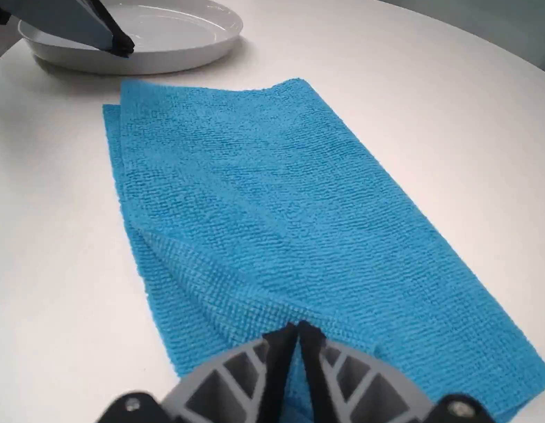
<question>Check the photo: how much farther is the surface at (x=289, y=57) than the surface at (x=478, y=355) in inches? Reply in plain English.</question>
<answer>Just about 7.8 in.</answer>
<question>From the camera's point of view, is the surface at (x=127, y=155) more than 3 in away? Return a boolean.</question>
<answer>true</answer>
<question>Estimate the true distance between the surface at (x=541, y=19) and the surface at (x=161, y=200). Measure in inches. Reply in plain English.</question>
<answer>My estimate is 36.7 in.</answer>
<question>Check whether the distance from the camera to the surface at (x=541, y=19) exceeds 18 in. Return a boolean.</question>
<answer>true</answer>
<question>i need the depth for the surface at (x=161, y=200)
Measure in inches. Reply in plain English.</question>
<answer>Somewhere near 6.1 in.</answer>
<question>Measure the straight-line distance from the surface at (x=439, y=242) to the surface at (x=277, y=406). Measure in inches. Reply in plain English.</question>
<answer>It comes to 4.7 in.</answer>
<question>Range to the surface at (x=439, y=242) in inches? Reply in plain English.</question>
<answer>Estimated at 6.3 in.</answer>
